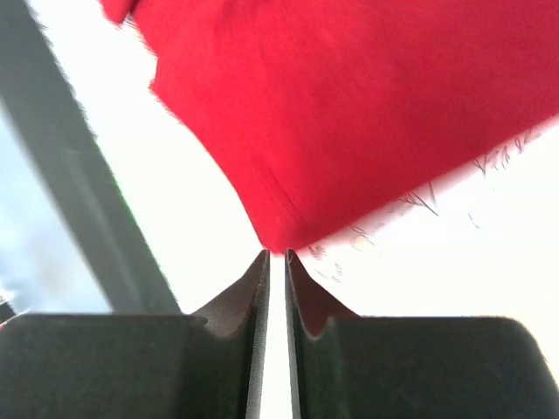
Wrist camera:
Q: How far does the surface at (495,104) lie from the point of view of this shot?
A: 114 millimeters.
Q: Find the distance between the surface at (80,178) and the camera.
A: 279 millimeters.
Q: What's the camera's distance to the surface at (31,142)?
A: 299 millimeters.
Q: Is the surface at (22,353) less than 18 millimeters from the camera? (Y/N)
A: N.
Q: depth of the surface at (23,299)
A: 522 millimeters.
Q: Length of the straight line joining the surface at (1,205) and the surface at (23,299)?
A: 196 millimeters.
